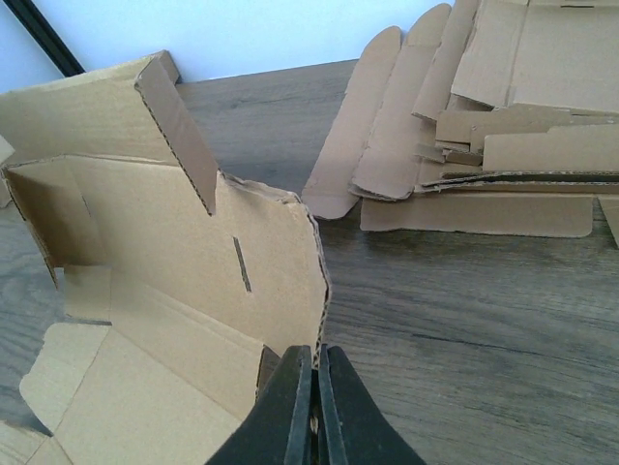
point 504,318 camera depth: 9.6 inches.
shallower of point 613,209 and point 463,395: Point 463,395.
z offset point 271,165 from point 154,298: 6.7 inches.
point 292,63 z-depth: 24.2 inches.
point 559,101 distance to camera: 10.2 inches.
